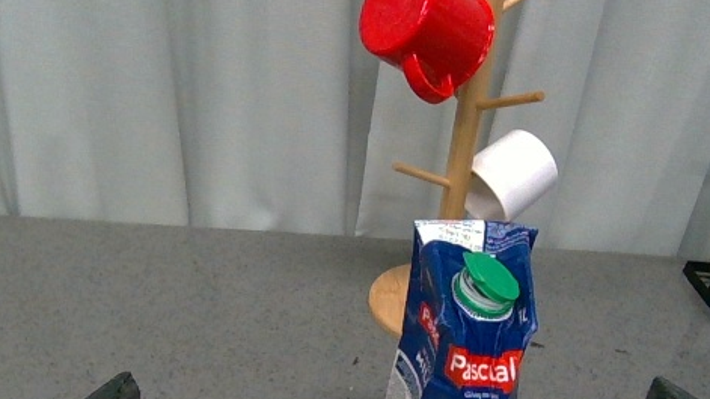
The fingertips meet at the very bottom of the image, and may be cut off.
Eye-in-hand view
**Question:** Which way should the end effector shift to line up with the cup at (424, 24), left or right?
**Answer:** Right.

**Question:** please estimate depth for the cup at (424, 24)
Give it in inches.
**Answer:** 15.3 inches.

**Question:** How far above or below the gripper's pointing line is the cup at (424, 24) in the wrist camera image (inches)?
**Answer:** 0.8 inches up.

